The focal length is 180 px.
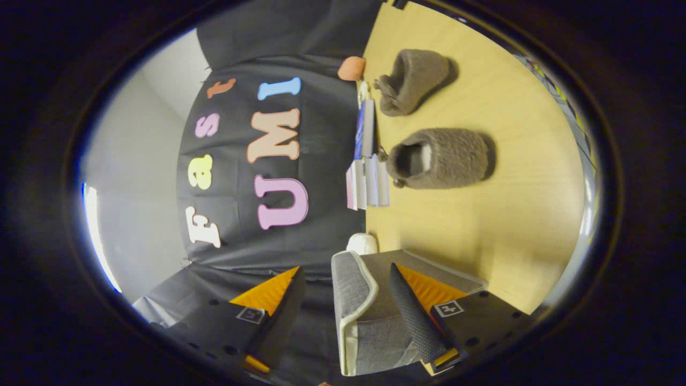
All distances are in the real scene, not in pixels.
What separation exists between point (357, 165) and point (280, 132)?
623 millimetres

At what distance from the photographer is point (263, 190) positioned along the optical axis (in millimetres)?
871

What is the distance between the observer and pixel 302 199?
903 millimetres

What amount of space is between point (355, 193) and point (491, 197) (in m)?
0.422

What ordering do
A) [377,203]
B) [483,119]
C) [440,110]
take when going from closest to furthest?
[483,119], [440,110], [377,203]

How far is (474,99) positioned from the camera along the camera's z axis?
0.139 m

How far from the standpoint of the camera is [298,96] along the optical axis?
0.871m

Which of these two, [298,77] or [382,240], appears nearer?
[382,240]

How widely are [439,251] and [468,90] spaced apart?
0.286m

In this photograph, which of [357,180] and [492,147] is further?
[357,180]

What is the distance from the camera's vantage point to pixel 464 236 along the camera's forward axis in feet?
0.648

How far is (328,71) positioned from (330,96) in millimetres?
274

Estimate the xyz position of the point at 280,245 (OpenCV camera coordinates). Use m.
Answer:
(-0.371, 0.287, 0.896)

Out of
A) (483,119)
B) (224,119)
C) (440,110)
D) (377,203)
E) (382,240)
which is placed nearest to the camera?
(483,119)

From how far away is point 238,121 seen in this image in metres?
0.825

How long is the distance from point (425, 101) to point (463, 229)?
0.256 m

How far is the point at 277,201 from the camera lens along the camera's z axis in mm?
886

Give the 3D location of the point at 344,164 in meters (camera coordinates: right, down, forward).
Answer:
(-0.018, -0.219, 0.924)

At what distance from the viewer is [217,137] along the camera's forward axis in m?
0.807

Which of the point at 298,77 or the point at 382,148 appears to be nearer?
the point at 382,148

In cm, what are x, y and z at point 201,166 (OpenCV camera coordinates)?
(-91.7, -24.1, 79.7)

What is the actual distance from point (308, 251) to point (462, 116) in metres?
0.949

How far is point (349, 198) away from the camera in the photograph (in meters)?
0.698
